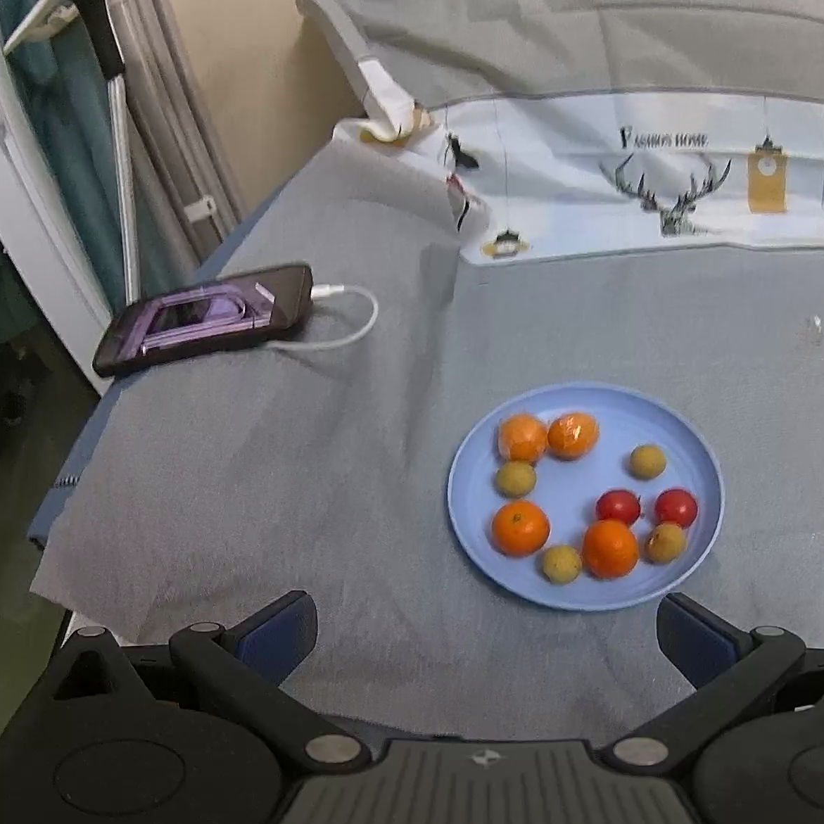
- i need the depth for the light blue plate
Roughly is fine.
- 15 inches.
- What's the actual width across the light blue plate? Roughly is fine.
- 8 inches.
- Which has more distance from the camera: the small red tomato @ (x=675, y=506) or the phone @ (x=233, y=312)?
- The small red tomato.
